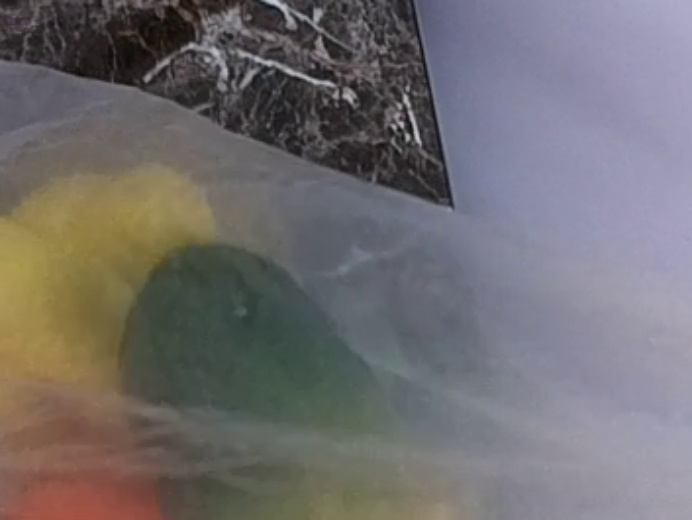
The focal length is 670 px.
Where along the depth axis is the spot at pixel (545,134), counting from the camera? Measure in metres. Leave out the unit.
0.54

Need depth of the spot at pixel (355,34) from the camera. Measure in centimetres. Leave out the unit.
44

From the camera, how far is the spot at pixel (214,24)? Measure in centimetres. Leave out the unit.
34

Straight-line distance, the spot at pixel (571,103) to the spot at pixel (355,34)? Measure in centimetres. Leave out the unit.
20

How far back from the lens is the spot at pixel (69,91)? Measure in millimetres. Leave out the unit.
261

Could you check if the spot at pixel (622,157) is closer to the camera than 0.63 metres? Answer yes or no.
Yes.

